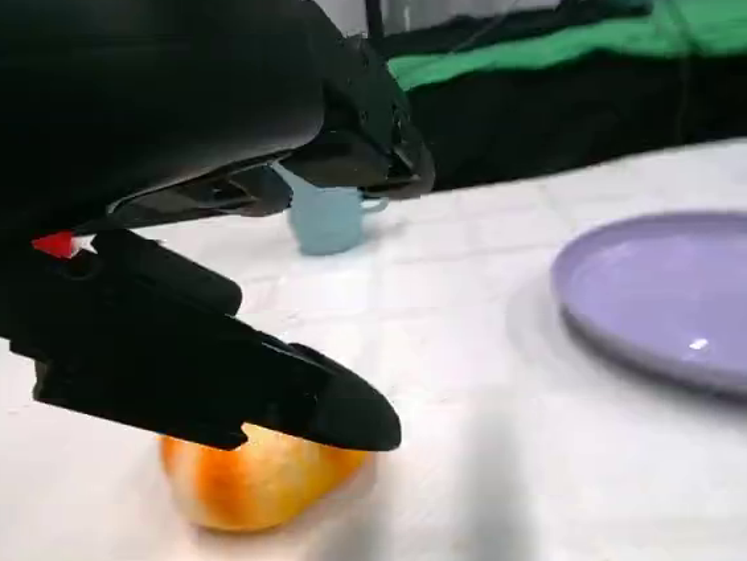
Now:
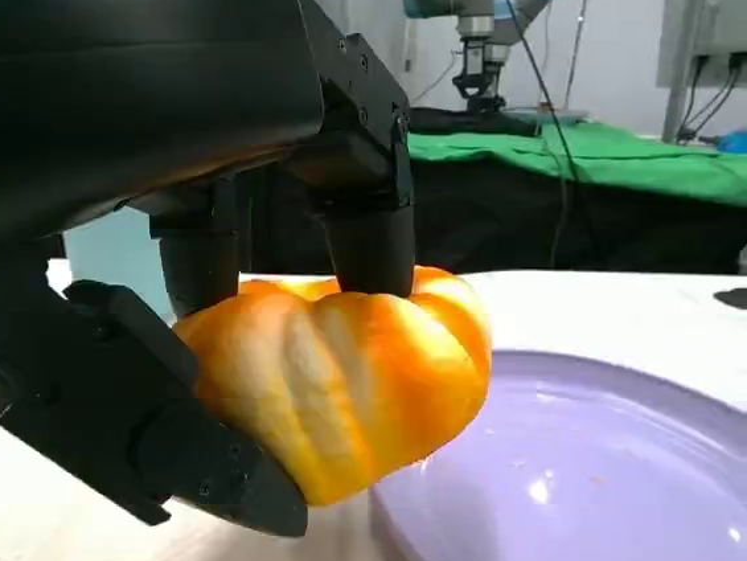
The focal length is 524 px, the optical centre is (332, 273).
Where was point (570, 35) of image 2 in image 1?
out of view
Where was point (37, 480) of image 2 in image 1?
[332, 343]
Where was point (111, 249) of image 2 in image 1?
[317, 192]
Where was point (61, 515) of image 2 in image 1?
[358, 357]
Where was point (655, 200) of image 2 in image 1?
out of view
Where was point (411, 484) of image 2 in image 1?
[589, 313]
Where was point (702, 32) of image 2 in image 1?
out of view
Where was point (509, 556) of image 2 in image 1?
[670, 345]
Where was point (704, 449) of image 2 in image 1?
out of view
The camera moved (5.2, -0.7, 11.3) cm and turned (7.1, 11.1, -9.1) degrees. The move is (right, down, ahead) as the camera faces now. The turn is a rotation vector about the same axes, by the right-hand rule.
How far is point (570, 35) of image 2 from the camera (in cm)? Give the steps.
Same point in image 1: out of view, so can't triangulate
Depth by eye ≈ 184.4 cm
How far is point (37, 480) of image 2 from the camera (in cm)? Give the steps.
Same point in image 1: (332, 343)
Lens distortion: small
Corrected for the turn = (332, 343) rotated by (-7.1, -11.1, 9.1) degrees = (211, 403)
Parallax in x = 211 - 37 = 174 px
Pixels from centre = 211 - 332 = -121 px
Depth = (focal length · move right - pixels from centre · move ahead) / parallax = (524 · 5.2 - (-121) · 11.3) / 174 = (2724.8 - (-1367.3)) / 174 = 4092.1 / 174 = 23.5 cm
